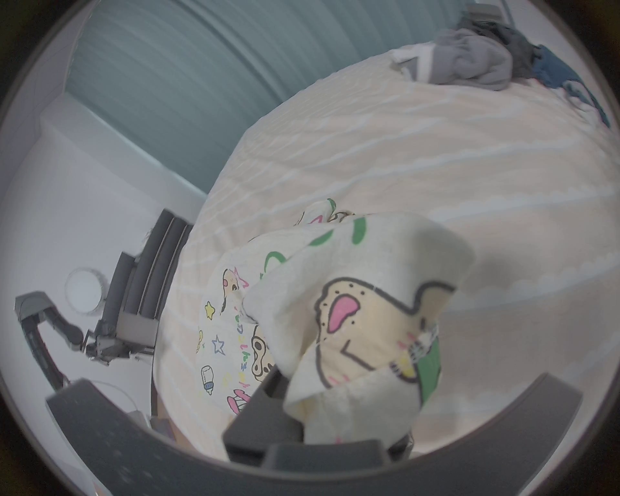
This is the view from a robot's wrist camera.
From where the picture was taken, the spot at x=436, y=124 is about 6.3 in away.
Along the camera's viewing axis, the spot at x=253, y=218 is 12.2 in out.
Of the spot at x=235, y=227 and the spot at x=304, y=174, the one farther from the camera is the spot at x=235, y=227.
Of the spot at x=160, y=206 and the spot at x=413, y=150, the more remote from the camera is the spot at x=160, y=206.
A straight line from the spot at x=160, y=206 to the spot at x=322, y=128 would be 84.9 in long.
